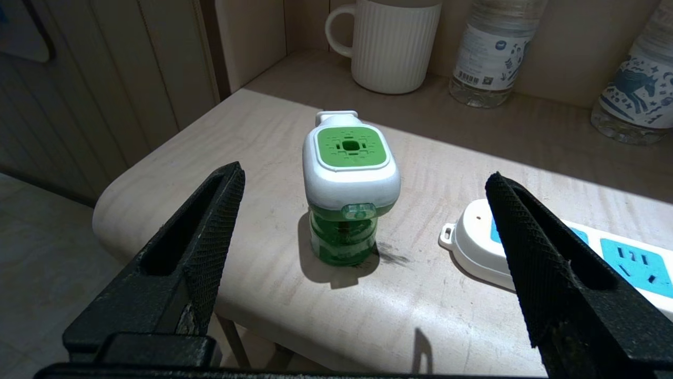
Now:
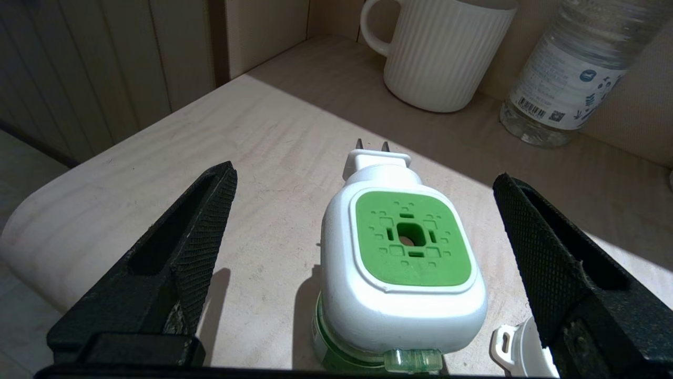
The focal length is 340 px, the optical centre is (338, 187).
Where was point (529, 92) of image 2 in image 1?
[464, 66]
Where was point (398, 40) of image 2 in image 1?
[356, 43]
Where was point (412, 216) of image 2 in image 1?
[352, 137]
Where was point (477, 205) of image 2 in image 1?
[430, 154]
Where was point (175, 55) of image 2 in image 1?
[179, 88]
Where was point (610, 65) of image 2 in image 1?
[514, 35]
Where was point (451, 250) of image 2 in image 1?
[374, 150]
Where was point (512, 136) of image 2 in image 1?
[460, 103]
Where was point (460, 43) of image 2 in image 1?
[402, 37]
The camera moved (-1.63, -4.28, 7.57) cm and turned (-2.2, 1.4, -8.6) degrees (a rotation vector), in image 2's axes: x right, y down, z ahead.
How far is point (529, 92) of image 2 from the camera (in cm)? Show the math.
Match in image 1: (464, 66)
Lens distortion: small
With the camera's turn undone = (464, 66) rotated by (2.2, -1.4, 8.6) degrees = (474, 72)
Disparity in x = 474 - 529 = -55 px
Pixels from centre = 474 - 338 = 136 px
Depth = (focal length · move right - pixels from centre · move ahead) / disparity = (340 · (-1.63) - 136 · 7.57) / (-55) = (-554.2 - 1029.52) / (-55) = -1583.72 / (-55) = 28.8 cm
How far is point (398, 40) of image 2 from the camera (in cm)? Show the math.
Match in image 1: (356, 43)
Lens distortion: small
With the camera's turn undone = (356, 43) rotated by (2.2, -1.4, 8.6) degrees = (371, 31)
Disparity in x = 371 - 398 = -27 px
Pixels from centre = 371 - 338 = 33 px
Depth = (focal length · move right - pixels from centre · move ahead) / disparity = (340 · (-1.63) - 33 · 7.57) / (-27) = (-554.2 - 249.81) / (-27) = -804.01 / (-27) = 29.8 cm
